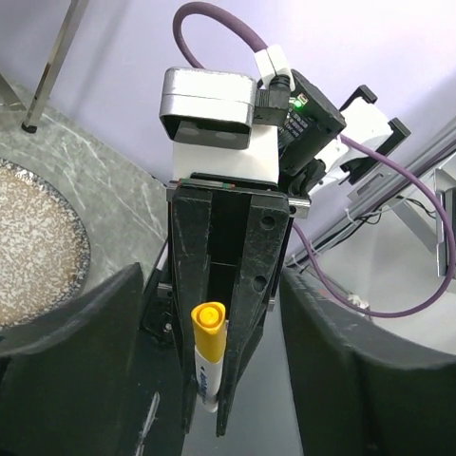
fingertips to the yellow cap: 0.8 inches
